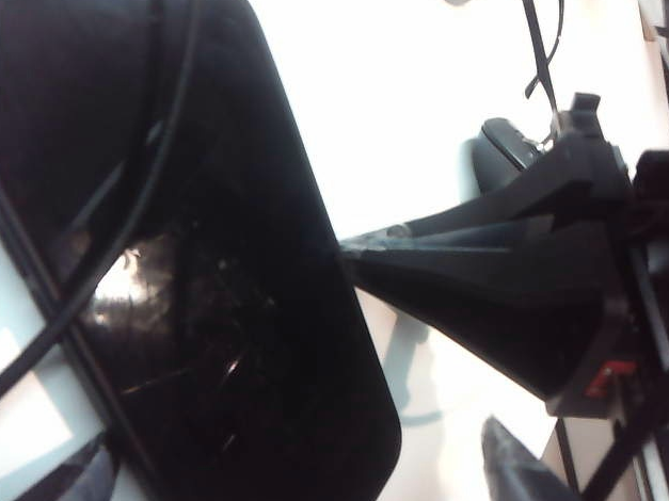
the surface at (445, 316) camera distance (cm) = 14
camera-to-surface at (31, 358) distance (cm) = 9
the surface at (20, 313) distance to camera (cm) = 9
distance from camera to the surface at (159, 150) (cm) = 11
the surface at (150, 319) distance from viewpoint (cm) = 11
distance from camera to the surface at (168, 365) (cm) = 11
